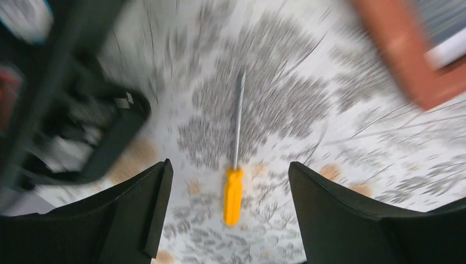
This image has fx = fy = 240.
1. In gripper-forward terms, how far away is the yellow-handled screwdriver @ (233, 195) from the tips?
2.4 cm
